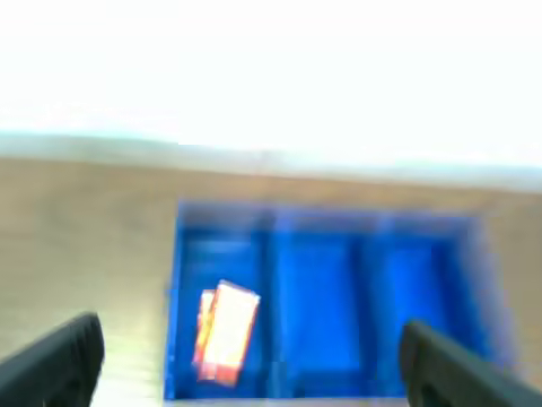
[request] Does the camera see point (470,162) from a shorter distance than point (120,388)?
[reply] No.
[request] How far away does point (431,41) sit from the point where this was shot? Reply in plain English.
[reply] The picture puts point (431,41) at a depth of 33.6 centimetres.
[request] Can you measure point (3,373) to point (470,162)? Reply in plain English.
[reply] The 3D distance between point (3,373) and point (470,162) comes to 57.3 centimetres.
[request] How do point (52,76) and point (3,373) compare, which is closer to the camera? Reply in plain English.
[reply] Looking at point (52,76) and point (3,373), what sits nearer the lens is point (3,373).
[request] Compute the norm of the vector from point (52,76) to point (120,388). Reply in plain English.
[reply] Going straight from point (52,76) to point (120,388) covers 31.1 centimetres.
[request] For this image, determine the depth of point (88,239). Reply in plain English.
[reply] The scene depth at point (88,239) is 38.6 centimetres.
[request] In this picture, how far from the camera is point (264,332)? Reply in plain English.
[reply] Point (264,332) lies at roughly 36.3 centimetres from the camera.
